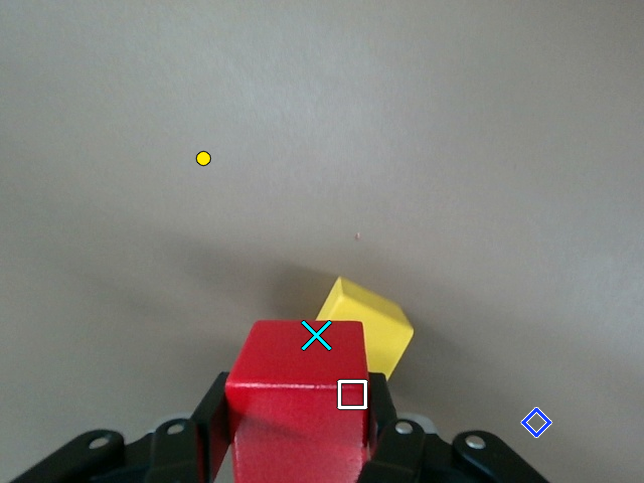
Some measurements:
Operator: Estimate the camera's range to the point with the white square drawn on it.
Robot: Approximately 5 inches.
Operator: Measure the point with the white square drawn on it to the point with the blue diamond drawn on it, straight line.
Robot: About 9 inches.
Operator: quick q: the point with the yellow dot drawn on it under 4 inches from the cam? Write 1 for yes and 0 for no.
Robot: 0
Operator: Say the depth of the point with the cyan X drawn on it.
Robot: Its depth is about 7 inches.
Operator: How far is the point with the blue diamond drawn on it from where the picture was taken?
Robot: It's about 11 inches away.
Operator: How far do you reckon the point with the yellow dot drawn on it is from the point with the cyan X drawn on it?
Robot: Around 6 inches, point to point.
